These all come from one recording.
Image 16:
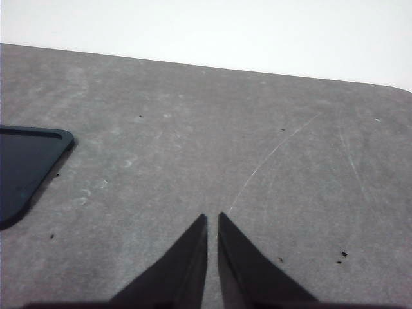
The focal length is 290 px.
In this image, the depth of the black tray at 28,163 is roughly 31.8 cm.
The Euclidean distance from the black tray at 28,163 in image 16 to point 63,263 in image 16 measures 14.2 cm.
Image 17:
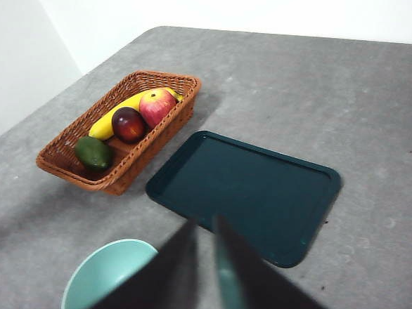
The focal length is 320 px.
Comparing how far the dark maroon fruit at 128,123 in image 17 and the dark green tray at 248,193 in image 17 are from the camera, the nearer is the dark green tray.
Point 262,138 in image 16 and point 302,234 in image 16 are 18.5 cm apart.
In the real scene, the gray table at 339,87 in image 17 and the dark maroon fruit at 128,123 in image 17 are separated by 39.9 cm, point to point.
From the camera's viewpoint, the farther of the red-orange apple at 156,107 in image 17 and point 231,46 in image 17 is point 231,46 in image 17.
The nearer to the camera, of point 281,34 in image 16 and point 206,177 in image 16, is point 206,177 in image 16.
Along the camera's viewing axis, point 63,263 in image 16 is 23.0 cm out.
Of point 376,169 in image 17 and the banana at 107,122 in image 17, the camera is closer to point 376,169 in image 17.
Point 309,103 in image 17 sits 58.7 cm from the camera.
